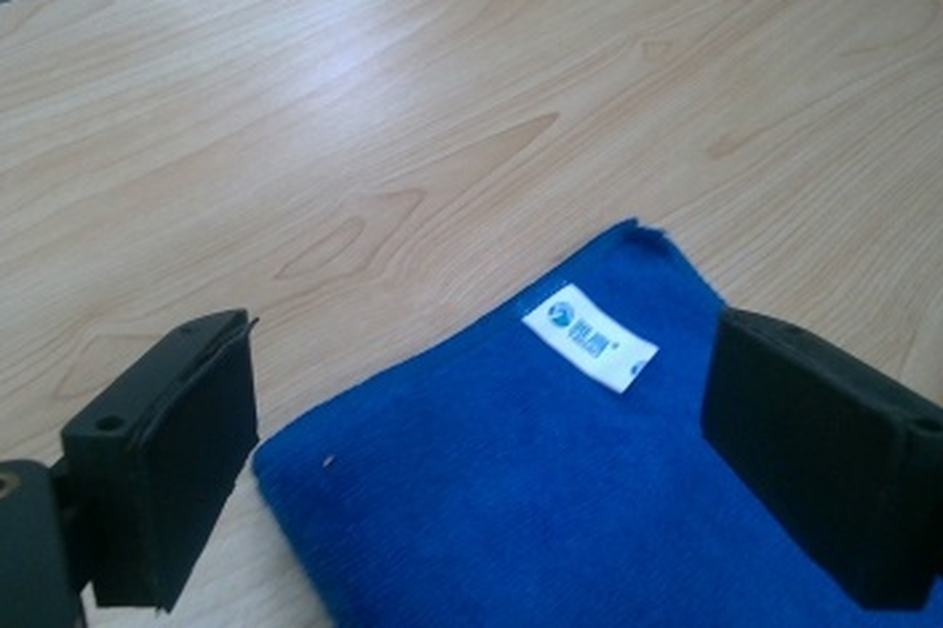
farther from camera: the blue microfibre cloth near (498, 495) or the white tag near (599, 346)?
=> the white tag
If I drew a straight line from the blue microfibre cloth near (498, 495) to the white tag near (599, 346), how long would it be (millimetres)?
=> approx. 56 mm
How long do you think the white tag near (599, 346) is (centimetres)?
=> approx. 3.4 cm
